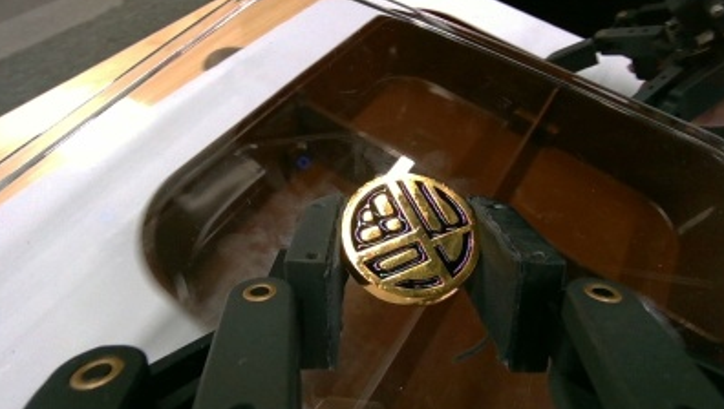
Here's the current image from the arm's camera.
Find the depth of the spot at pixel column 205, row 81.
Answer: 30.7 cm
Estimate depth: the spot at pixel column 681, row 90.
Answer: 24.9 cm
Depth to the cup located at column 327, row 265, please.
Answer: No cup in view, so I can't say.
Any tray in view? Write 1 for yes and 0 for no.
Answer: 1
